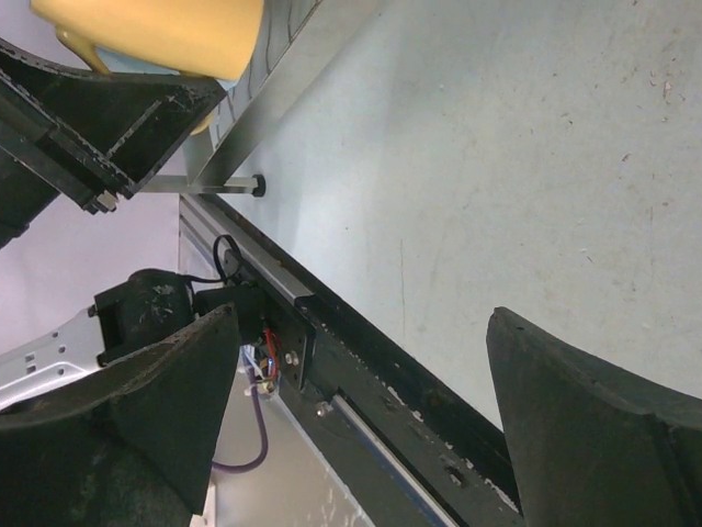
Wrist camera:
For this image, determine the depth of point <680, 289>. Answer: The depth is 183 millimeters.
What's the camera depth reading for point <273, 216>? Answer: Its depth is about 476 millimeters.
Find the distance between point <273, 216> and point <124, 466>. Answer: About 406 millimeters, straight-line.
